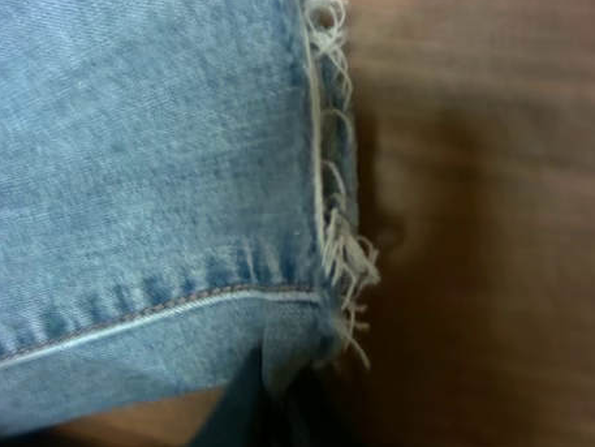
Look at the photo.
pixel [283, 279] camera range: 9.3 cm
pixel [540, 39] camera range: 8.0 cm
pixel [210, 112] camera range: 9.1 cm
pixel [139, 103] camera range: 9.3 cm
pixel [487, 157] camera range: 8.4 cm
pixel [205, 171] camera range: 9.3 cm
